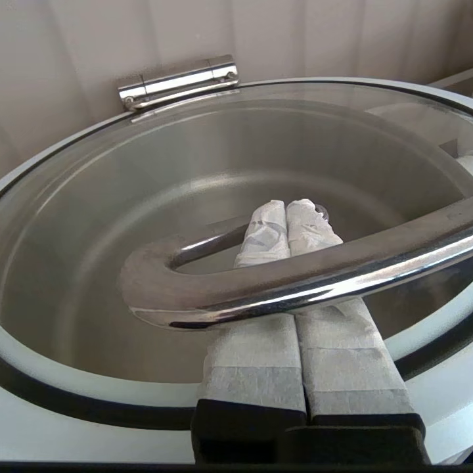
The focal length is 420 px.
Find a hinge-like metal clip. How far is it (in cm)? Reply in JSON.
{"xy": [156, 87], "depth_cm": 40.9}
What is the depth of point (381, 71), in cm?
55.5
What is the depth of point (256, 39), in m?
0.438
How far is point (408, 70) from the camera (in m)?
0.581
